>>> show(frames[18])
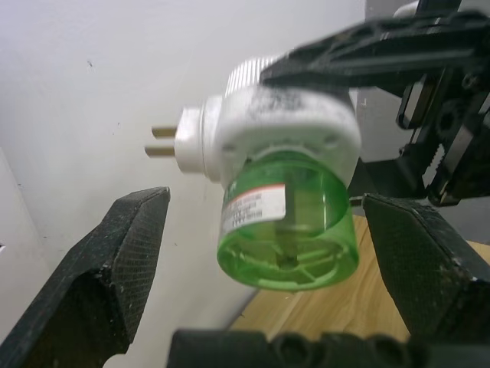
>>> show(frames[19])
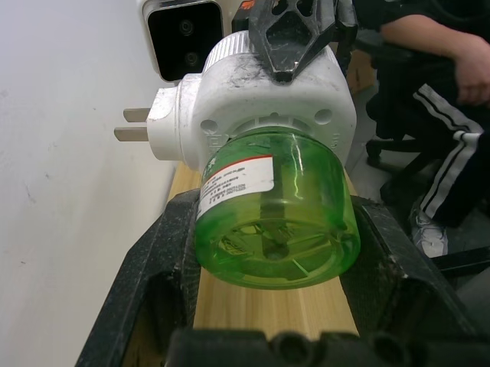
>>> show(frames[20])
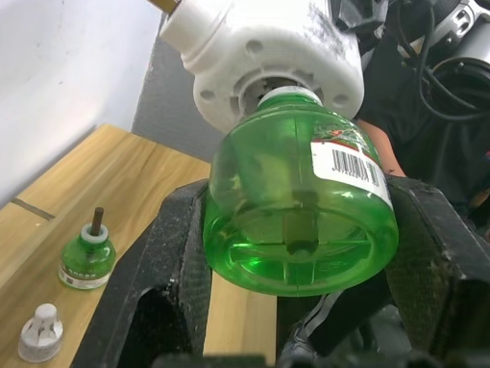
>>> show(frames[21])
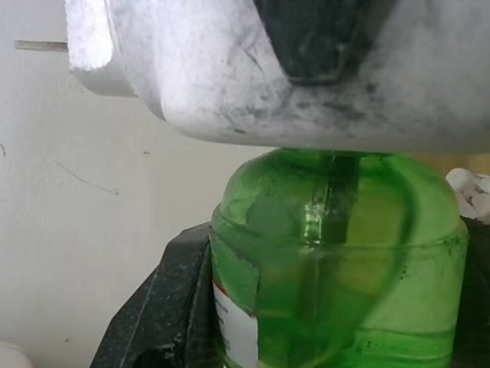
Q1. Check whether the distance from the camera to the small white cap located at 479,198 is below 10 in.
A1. yes

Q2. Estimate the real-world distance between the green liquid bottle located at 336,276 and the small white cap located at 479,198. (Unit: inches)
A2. 7.3

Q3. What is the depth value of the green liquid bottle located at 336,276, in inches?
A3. 2.5

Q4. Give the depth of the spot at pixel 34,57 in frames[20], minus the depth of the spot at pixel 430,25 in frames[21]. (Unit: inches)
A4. 11.0

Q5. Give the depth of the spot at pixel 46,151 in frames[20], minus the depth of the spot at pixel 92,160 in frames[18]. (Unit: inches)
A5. 9.4

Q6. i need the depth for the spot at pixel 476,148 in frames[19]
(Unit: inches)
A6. 30.7

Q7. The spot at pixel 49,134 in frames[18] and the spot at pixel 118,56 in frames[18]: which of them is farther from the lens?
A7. spot at pixel 118,56 in frames[18]

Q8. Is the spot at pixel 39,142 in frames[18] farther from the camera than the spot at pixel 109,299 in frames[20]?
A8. yes

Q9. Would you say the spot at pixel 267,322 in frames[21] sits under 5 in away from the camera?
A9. yes

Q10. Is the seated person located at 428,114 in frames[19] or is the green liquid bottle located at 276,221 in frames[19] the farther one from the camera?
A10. seated person

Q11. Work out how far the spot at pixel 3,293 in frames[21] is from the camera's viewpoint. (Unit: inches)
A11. 7.1

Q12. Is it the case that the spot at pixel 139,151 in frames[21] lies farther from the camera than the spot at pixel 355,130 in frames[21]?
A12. yes

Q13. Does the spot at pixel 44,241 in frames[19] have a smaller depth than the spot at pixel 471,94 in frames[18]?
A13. no

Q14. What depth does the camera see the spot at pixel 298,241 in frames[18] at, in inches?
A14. 3.2

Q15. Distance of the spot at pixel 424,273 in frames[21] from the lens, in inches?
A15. 2.5

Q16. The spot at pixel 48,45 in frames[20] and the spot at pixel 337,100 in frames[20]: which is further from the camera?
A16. spot at pixel 48,45 in frames[20]

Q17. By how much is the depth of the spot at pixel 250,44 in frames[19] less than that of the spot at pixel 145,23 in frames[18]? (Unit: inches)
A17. 4.6

